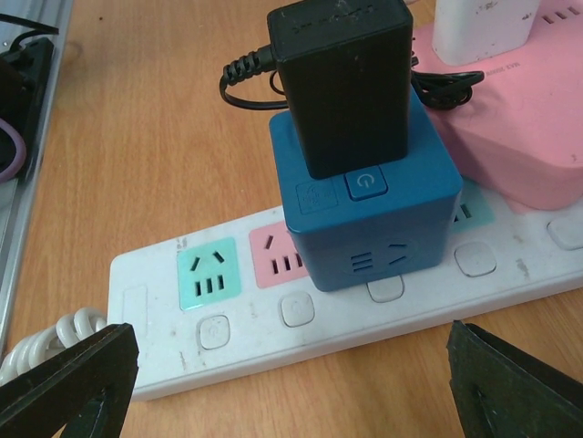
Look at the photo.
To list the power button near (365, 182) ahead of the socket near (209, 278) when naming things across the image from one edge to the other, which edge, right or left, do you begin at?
Right.

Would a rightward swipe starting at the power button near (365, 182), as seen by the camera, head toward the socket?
No.

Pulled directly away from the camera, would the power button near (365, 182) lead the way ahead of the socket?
No.

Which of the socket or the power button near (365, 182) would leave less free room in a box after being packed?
The socket.

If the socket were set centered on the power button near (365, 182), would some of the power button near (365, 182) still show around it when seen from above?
No.

